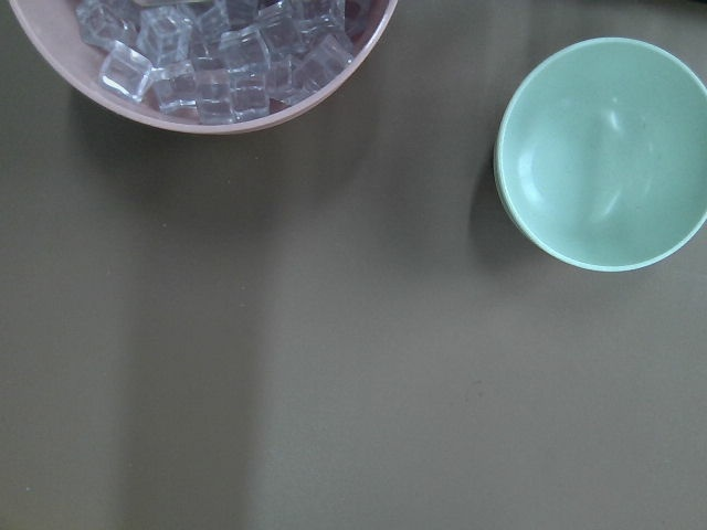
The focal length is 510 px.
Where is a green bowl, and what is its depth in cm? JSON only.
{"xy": [600, 160], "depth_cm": 34.5}
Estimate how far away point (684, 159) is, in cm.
31.6
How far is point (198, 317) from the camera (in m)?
0.345
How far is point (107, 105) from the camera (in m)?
0.245
